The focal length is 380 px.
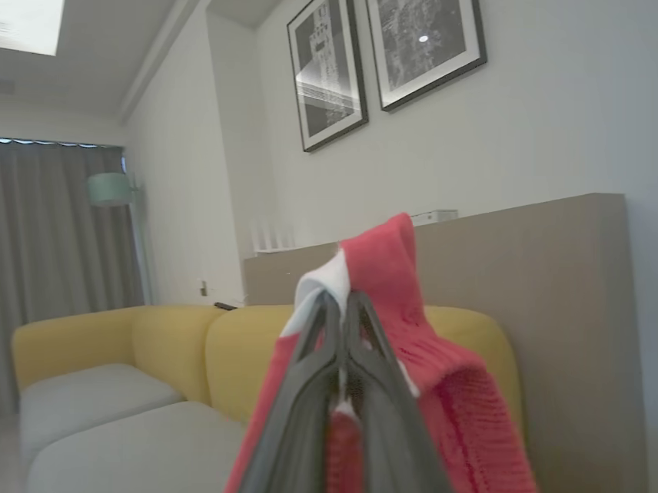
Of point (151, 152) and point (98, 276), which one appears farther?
point (98, 276)

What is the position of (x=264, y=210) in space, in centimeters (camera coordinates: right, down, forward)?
(-33.0, -18.6, 196.7)

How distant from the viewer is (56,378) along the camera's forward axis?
79.80 inches

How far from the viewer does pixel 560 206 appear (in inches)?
29.95

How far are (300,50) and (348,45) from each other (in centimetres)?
33.1

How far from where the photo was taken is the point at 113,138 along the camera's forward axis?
3358 millimetres

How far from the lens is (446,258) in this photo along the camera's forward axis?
0.976 metres

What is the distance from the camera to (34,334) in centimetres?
232.4

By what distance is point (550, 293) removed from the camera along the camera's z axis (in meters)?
0.786

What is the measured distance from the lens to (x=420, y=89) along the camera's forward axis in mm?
1287

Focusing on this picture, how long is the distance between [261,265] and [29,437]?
3.539 feet

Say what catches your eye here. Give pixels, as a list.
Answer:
- garment (455,378)

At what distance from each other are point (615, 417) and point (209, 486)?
33.88 inches

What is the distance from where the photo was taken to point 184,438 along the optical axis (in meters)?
1.046

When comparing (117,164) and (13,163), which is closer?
(13,163)

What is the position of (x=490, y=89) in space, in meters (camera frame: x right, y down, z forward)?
(0.484, -0.472, 1.140)

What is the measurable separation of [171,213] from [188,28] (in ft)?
3.638

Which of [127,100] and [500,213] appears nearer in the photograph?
[500,213]
